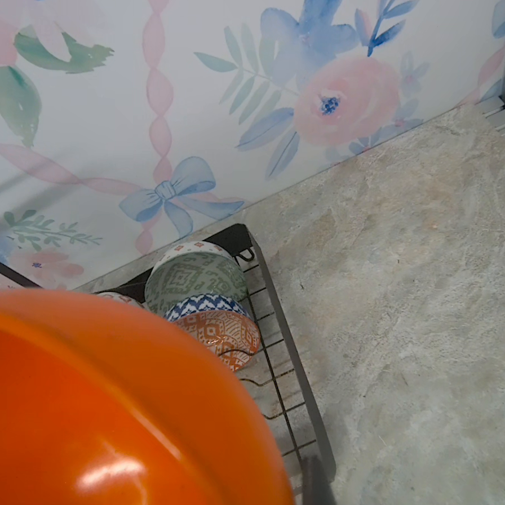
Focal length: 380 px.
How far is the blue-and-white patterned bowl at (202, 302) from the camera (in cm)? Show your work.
Physical size ~ 7.2 cm
Edges: (171, 308), (242, 306)
Apparent size = sqrt((242 - 171)**2 + (308 - 306)**2) = 71 px
Depth = focal length * physical size / apparent size = 380 * 7.2 / 71 = 38.5 cm
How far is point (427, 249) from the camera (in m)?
0.45
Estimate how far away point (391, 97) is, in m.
0.52
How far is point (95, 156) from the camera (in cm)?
48.1
